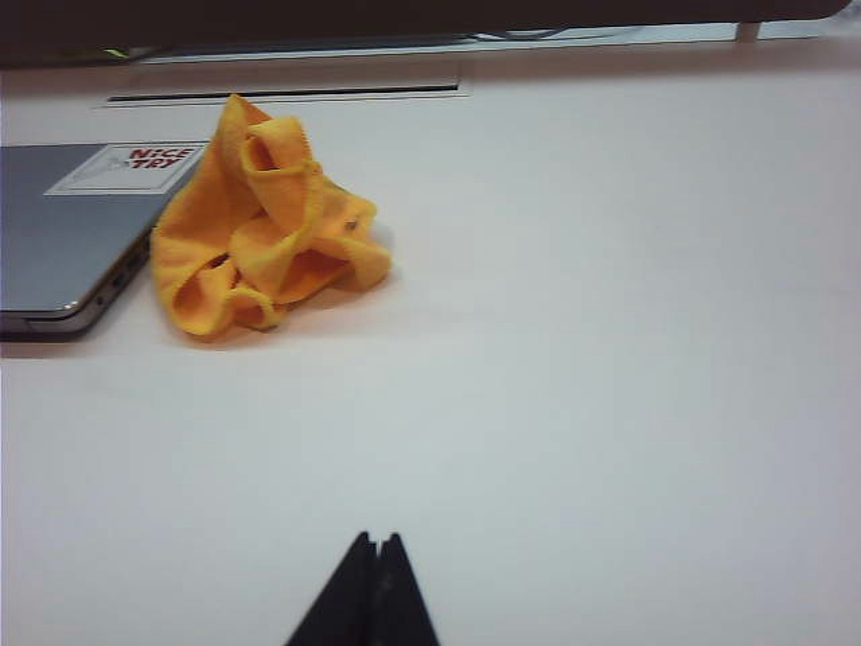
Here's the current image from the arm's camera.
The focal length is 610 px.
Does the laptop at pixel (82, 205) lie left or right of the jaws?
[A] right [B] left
B
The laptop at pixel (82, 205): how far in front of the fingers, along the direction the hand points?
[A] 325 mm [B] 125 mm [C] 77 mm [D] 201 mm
A
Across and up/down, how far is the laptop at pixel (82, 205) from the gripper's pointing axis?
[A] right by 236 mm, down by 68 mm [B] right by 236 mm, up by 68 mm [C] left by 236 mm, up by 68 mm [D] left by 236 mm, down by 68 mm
D
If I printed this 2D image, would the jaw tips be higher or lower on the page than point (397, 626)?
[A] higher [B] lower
A
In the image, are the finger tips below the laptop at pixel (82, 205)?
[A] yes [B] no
A
